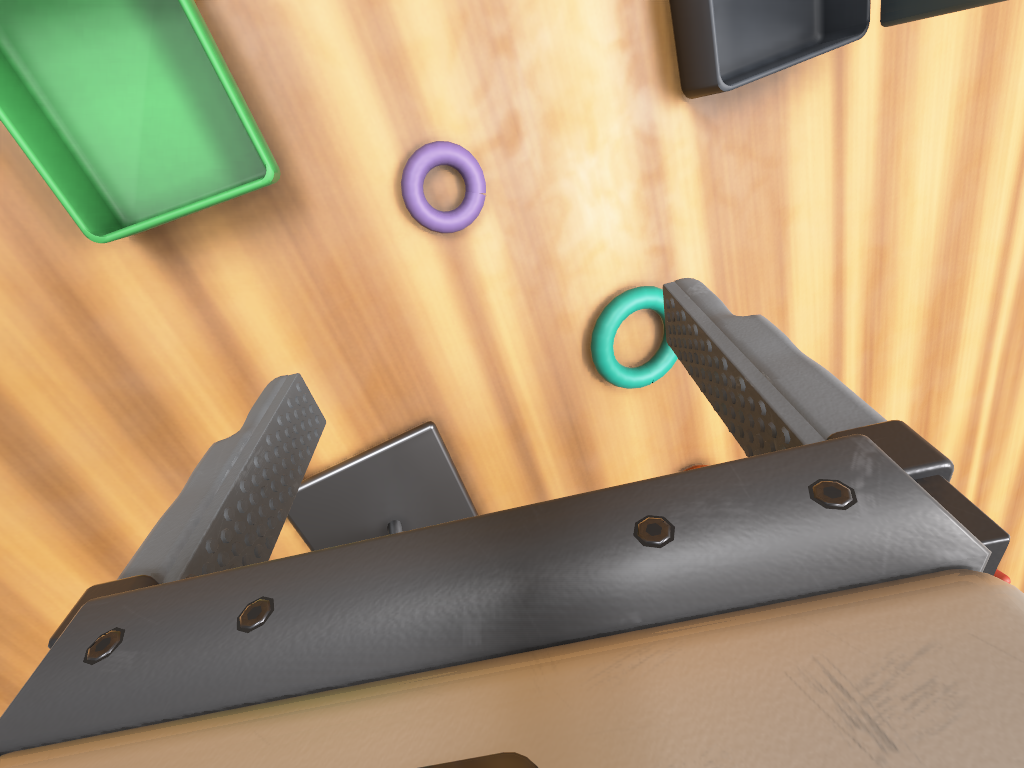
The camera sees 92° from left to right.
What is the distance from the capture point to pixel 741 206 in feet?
1.147

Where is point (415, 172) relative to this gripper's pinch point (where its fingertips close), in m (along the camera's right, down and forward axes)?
(-0.043, -0.103, 0.109)

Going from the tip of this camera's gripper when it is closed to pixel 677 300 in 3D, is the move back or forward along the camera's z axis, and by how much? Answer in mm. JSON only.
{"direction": "back", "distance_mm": 20}

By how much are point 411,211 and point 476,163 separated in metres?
0.044

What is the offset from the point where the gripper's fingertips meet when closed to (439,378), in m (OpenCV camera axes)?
(-0.039, 0.005, 0.169)

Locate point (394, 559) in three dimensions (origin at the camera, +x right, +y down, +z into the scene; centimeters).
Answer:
(-1.5, 2.3, 6.4)

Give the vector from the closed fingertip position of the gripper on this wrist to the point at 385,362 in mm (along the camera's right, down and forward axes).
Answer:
(-70, -5, 153)

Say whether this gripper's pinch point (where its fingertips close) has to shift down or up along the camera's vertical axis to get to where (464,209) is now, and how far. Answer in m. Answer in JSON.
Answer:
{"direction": "up", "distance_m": 0.090}

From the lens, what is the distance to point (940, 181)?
0.404m

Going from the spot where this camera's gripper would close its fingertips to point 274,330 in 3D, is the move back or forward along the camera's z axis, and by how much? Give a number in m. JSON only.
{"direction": "forward", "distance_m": 0.125}

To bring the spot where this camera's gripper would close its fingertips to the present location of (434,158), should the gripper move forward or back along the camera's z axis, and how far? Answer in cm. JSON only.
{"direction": "forward", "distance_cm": 11.0}

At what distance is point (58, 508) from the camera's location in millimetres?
274

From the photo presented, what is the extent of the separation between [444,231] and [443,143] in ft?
0.147

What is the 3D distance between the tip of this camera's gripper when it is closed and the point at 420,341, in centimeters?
16.4

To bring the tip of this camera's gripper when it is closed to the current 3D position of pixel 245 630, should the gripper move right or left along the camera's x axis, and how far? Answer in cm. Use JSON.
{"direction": "left", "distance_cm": 2.4}

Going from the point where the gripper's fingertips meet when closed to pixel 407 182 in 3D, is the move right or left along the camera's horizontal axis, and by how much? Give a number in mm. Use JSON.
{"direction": "left", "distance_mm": 47}

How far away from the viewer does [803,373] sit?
9.5cm

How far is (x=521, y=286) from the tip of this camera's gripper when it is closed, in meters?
0.174

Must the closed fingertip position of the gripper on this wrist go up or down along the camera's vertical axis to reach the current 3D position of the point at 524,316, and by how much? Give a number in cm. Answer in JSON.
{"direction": "up", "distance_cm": 3.6}

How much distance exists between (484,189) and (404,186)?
0.044m
